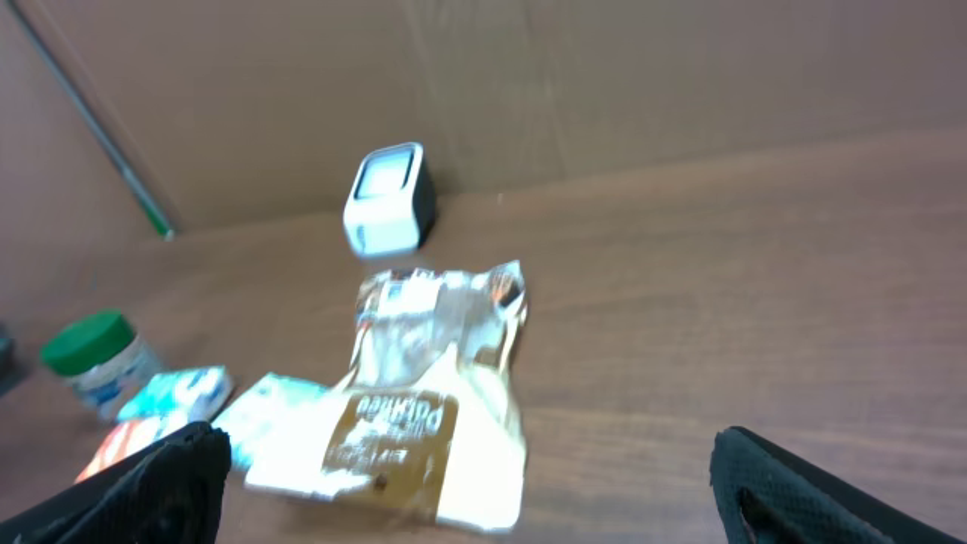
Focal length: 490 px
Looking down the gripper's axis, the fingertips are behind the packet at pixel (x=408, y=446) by 0.138 m.
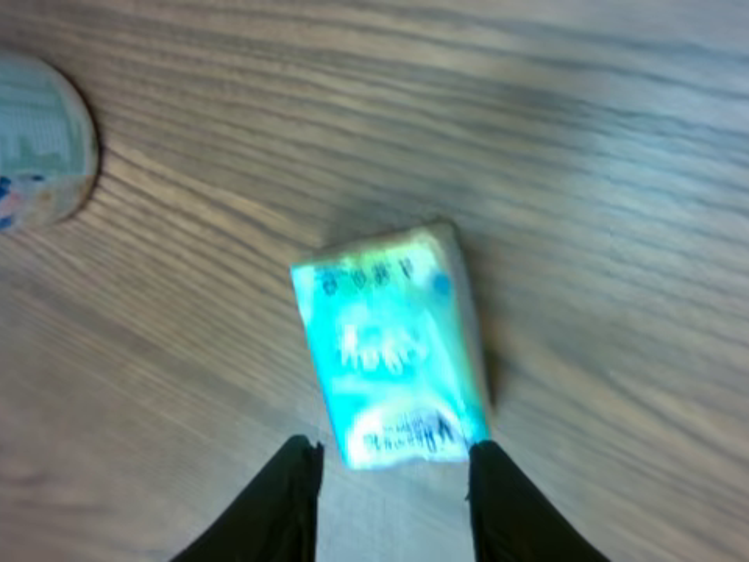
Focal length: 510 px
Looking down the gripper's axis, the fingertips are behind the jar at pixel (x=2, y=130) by 0.091 m.
